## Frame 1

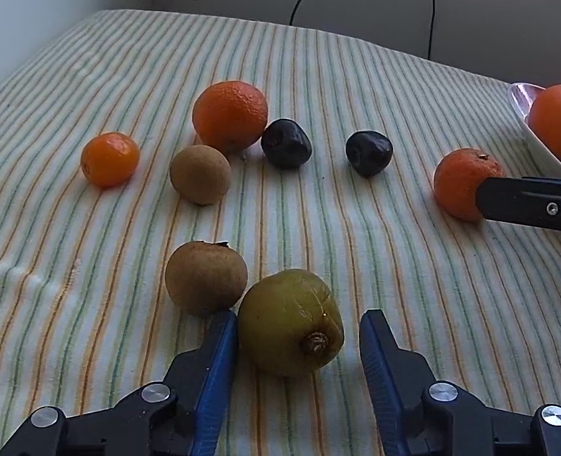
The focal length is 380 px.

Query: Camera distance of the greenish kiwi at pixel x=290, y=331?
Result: ~10.2 cm.
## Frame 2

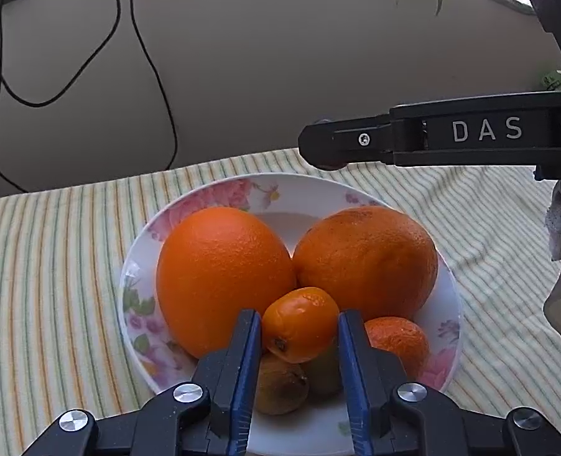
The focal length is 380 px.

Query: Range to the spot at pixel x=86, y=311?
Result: ~19.1 cm.
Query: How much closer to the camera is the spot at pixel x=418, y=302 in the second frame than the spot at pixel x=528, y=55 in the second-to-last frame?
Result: 30.8 cm.
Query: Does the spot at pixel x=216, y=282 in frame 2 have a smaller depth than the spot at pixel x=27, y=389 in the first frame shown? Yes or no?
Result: No.
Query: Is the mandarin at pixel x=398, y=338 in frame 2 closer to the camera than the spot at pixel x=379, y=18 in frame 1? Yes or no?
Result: Yes.
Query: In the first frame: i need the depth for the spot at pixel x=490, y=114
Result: ~27.5 cm.
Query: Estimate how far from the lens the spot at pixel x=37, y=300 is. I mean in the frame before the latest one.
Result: ~11.6 cm.
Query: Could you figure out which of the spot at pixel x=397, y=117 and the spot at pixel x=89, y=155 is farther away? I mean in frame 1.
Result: The spot at pixel x=397, y=117.
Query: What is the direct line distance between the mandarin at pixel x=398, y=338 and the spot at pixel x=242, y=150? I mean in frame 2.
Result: ~43.9 cm.
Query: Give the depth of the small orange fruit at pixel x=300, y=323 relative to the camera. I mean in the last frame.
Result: ~11.9 cm.
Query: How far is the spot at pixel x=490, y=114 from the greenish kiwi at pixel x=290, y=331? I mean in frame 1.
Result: ~27.4 cm.
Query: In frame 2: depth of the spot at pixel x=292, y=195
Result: ~24.6 cm.
